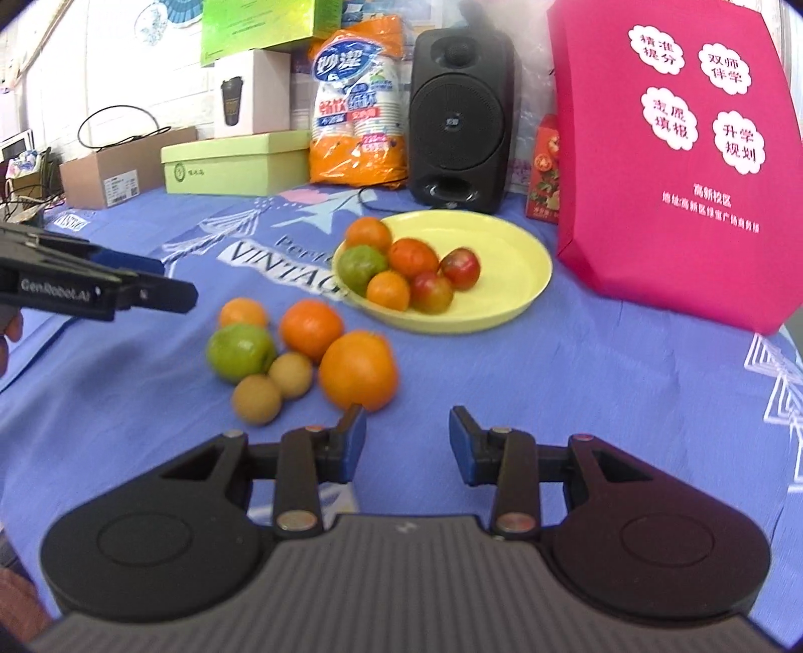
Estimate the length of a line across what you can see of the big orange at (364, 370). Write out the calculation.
Actual size ≈ 4.1 cm
Edges: (318, 368), (398, 372)
Size in the image = √((398 - 318)² + (372 - 368)²) = 80 px
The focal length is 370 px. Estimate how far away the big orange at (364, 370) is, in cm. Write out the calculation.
Distance = focal length × actual size / size in the image = 370 × 4.1 / 80 = 19.0 cm
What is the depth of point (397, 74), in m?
0.46
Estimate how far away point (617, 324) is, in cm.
26.1
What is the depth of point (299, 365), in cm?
20.0
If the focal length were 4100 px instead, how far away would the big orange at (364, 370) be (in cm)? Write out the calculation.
Distance = focal length × actual size / size in the image = 4100 × 4.1 / 80 = 210.1 cm
